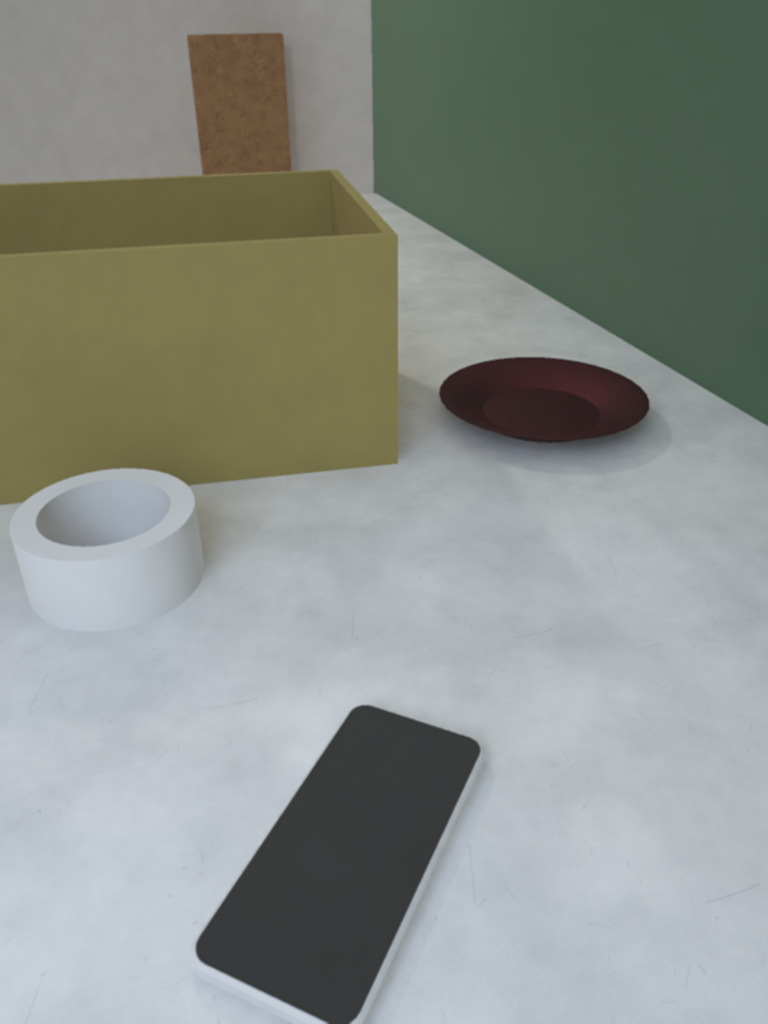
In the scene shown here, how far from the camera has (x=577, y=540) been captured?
547 millimetres

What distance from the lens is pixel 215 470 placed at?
612 mm

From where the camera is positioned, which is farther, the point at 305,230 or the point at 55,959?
the point at 305,230

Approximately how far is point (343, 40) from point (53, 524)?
8.017 ft

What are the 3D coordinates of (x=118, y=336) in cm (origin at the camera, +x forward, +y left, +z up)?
(54.9, 17.4, 11.5)

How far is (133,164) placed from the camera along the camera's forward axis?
2776 mm

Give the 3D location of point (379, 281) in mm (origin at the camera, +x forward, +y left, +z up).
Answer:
(565, 3, 155)

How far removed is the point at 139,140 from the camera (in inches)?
107.64

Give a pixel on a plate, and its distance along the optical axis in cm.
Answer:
[544,399], 73.0 cm

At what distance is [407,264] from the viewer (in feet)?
3.683

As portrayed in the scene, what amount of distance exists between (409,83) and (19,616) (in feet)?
3.655

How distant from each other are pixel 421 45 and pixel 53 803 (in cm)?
119.6

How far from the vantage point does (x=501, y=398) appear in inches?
28.86

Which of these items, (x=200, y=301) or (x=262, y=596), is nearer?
(x=262, y=596)

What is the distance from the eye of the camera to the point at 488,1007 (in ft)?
0.965

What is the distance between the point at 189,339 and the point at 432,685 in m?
0.286

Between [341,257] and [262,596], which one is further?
[341,257]

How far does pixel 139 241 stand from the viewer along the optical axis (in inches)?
29.89
